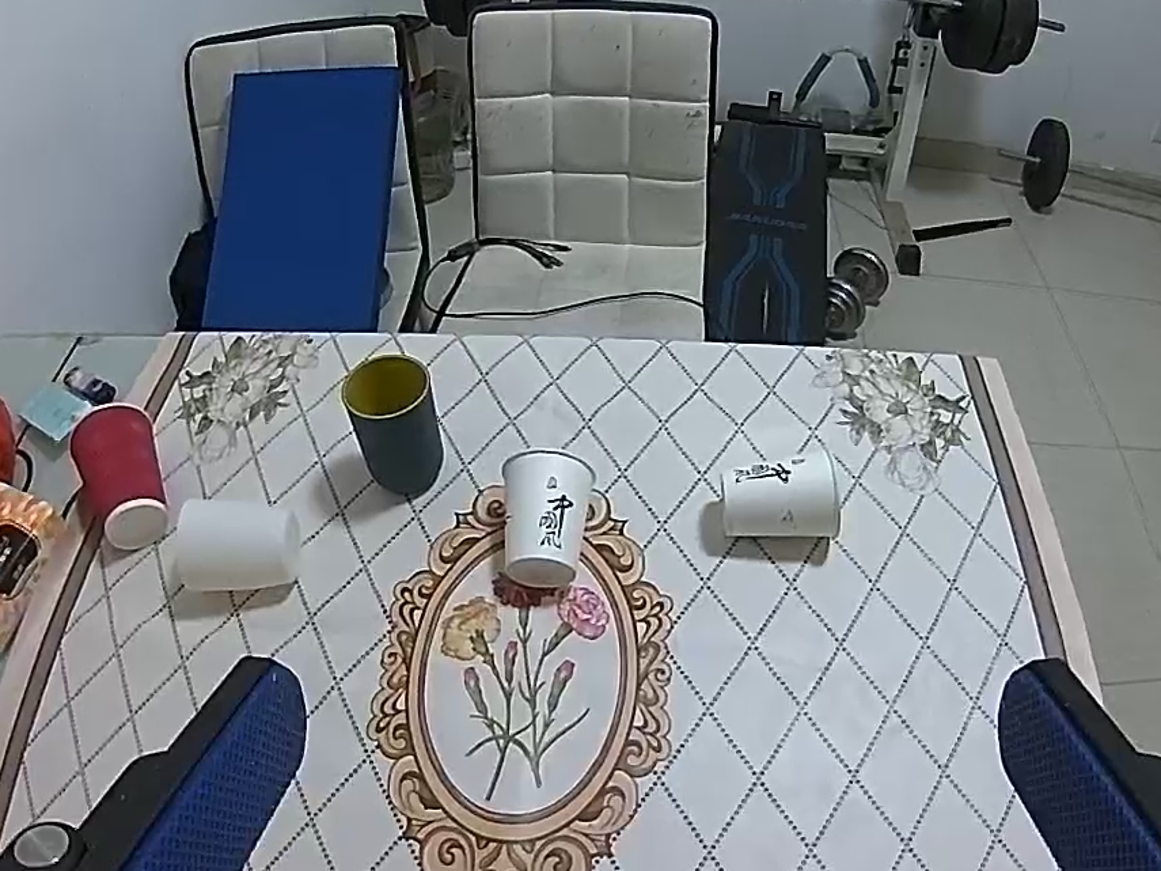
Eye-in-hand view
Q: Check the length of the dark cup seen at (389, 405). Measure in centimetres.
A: 12.0 centimetres
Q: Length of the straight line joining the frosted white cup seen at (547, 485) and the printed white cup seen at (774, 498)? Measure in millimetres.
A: 172 millimetres
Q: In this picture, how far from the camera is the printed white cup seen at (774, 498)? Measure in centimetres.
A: 63.5 centimetres
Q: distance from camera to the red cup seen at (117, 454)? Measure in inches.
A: 24.4 inches
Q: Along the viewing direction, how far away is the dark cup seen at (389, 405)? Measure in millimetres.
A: 664 millimetres
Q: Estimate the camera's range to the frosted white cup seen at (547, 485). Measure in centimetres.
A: 62.5 centimetres
